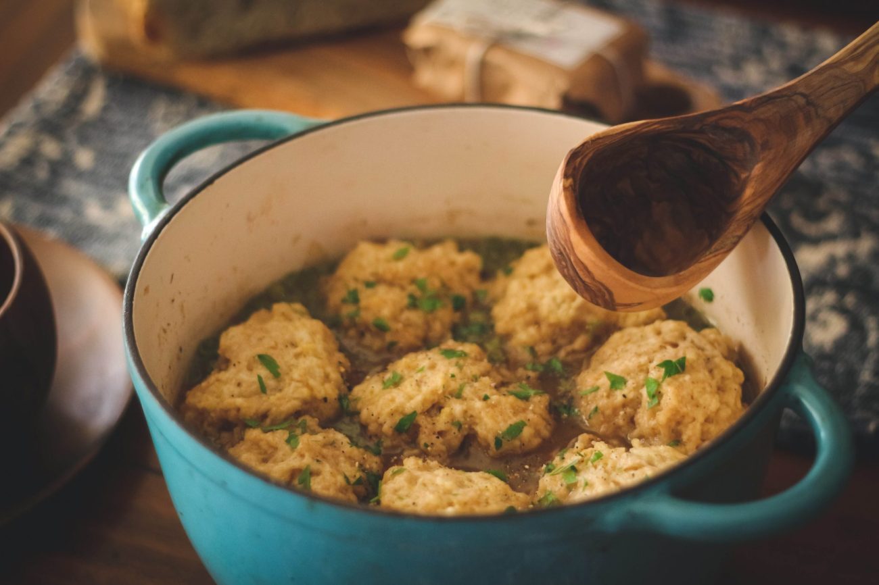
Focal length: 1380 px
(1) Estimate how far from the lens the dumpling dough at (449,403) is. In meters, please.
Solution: 0.534 m
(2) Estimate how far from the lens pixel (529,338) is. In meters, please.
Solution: 0.577 m
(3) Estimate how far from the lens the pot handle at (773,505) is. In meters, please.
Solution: 0.416 m
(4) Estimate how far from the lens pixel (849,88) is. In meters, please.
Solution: 0.514 m
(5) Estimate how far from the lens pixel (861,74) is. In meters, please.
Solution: 0.516 m
